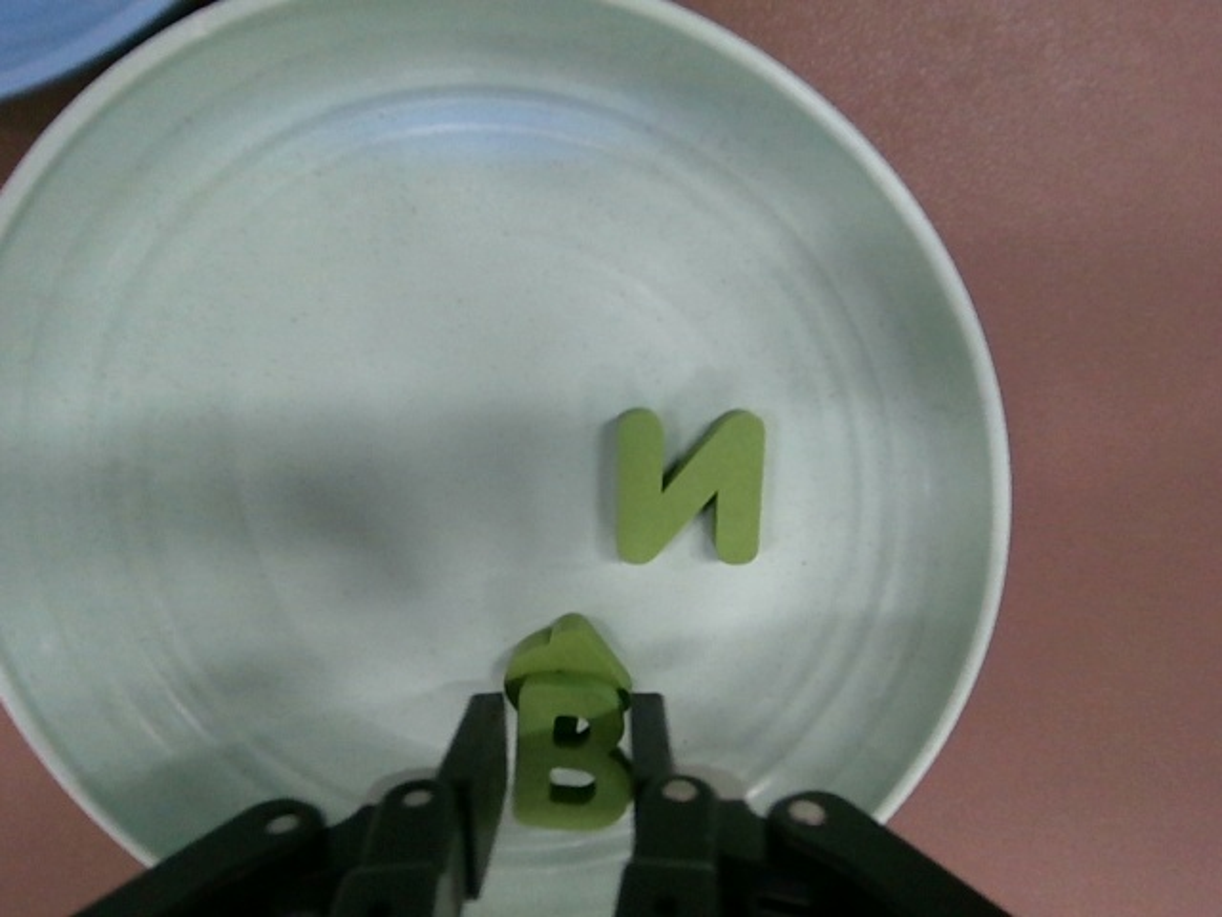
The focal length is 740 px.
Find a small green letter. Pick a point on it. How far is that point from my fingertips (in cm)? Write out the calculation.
Where the fingertips would meet: at (566, 730), depth ≈ 16.4 cm
Small green letter: at (718, 472), depth ≈ 14.8 cm
Ahead = object depth - fingertip depth = 14.8 - 16.4 = -1.6 cm
Right of the fingertips ≈ 3.2 cm
Down from the fingertips ≈ -5.8 cm
Distance = √(ahead² + right² + down²) = √((-1.6)² + 3.2² + (-5.8)²) = 6.8 cm
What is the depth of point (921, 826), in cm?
18.1
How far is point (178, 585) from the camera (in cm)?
16.1
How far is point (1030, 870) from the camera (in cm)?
18.4
